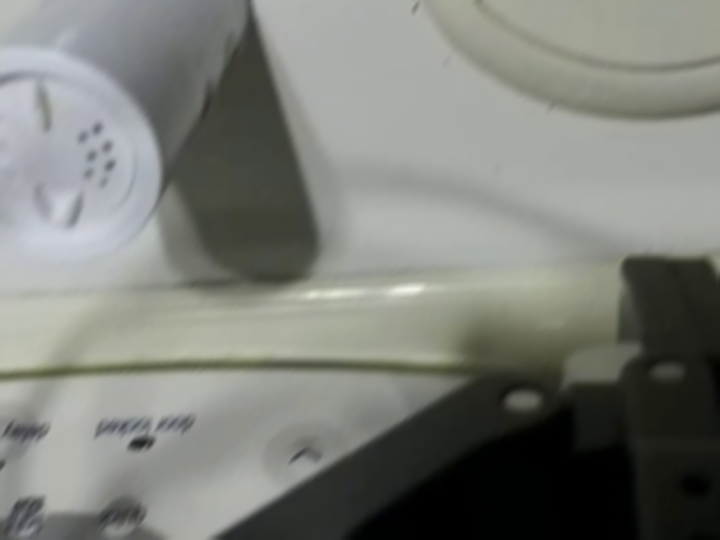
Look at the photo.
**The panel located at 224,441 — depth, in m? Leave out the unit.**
0.268

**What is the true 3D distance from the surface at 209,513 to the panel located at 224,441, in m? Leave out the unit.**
0.019

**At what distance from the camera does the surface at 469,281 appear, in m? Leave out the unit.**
0.288

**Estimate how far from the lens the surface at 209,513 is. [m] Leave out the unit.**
0.258

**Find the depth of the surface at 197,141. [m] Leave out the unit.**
0.282

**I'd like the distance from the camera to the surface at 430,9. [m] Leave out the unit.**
0.258

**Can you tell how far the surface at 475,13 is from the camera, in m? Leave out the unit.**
0.256

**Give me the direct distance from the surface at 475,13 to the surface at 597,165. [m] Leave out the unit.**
0.054

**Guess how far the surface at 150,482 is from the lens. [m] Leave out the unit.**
0.265

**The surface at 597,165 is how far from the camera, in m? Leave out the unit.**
0.274

